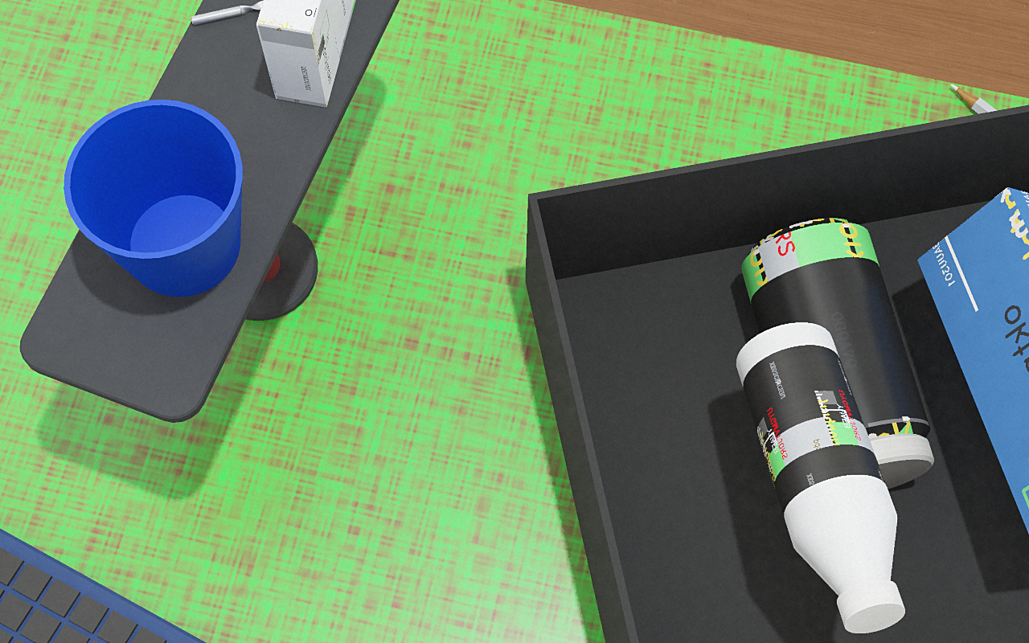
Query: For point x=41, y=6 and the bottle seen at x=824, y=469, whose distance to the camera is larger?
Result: point x=41, y=6
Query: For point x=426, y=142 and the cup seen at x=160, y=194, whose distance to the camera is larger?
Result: point x=426, y=142
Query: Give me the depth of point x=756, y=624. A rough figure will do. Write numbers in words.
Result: eighty-nine centimetres
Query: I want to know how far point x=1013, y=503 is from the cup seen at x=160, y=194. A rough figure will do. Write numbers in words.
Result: fifty-one centimetres
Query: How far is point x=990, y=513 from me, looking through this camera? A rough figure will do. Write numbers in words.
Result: ninety-one centimetres
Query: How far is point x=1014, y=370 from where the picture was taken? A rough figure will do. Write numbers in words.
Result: eighty-four centimetres
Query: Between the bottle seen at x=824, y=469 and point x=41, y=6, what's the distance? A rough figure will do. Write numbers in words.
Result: sixty centimetres
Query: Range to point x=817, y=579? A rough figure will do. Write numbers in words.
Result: ninety centimetres
